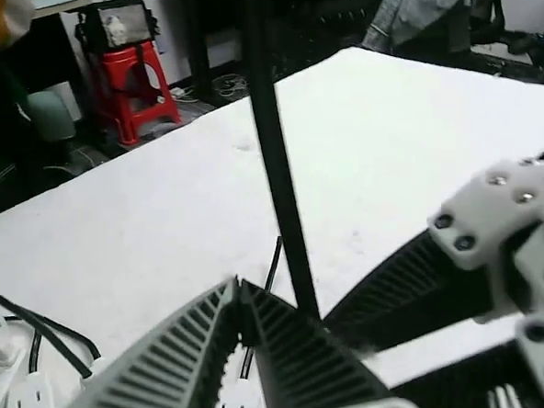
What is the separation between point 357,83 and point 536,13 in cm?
167.9

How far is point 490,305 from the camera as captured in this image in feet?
0.426

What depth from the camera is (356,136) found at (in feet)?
1.542

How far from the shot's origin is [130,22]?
147.3 cm

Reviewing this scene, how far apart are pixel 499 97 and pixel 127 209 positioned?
0.445m

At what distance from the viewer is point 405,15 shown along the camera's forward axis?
154.1cm

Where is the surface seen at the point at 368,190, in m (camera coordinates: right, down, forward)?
(0.092, -0.013, 0.403)

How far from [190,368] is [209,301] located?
0.080 ft

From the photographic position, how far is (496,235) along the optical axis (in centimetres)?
11.9

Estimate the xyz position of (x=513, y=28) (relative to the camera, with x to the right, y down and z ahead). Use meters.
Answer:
(1.033, -0.755, 1.830)

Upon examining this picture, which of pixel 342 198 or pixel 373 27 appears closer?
pixel 342 198

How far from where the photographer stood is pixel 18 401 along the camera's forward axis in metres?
0.259

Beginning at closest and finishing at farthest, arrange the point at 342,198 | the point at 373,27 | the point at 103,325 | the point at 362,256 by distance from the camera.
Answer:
the point at 103,325 < the point at 362,256 < the point at 342,198 < the point at 373,27

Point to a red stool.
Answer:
(128, 82)

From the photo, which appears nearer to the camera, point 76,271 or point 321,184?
point 76,271

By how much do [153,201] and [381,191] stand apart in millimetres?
222

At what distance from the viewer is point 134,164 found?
18.05 inches

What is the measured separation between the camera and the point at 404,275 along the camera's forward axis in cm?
13.4
